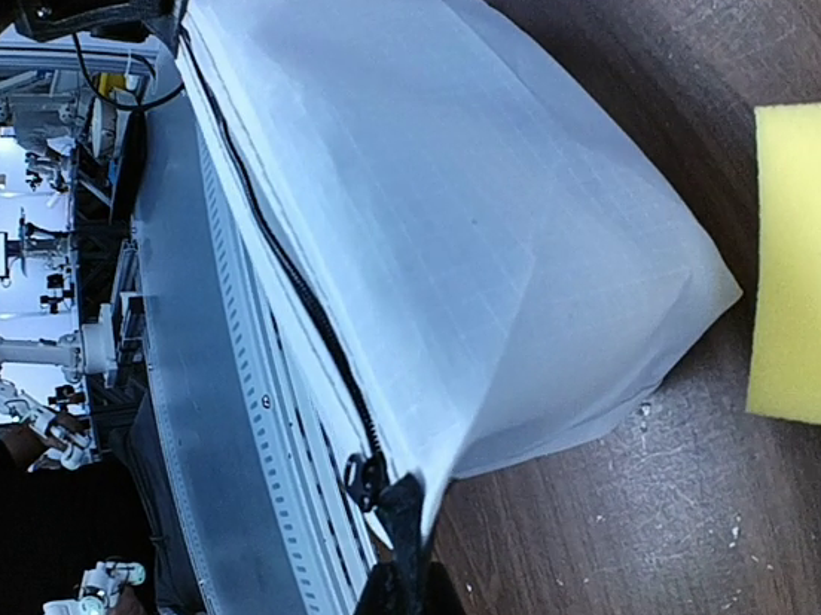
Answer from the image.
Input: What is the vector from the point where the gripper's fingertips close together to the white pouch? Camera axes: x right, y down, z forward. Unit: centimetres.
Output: [1.7, -6.1, -0.7]
